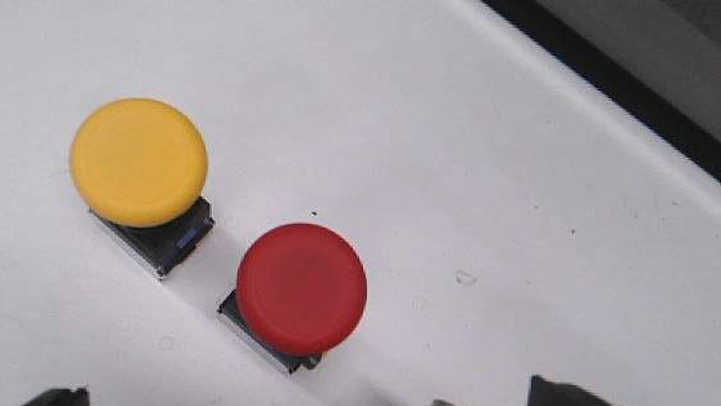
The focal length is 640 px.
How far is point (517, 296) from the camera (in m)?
0.274
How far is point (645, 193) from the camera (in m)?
0.296
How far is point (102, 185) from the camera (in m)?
0.180
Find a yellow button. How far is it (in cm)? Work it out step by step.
Location: (140, 154)
Edges: (71, 162), (206, 162)
Apparent size = 206 - 71 = 135 px
True size ~ 3.7 cm
Distance from the camera = focal length * true size / apparent size = 640 * 3.7 / 135 = 17.5 cm
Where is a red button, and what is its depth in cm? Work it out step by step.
Location: (300, 287)
Edges: (301, 224), (301, 354)
Apparent size = 354 - 224 = 130 px
True size ~ 3.8 cm
Distance from the camera = focal length * true size / apparent size = 640 * 3.8 / 130 = 18.7 cm
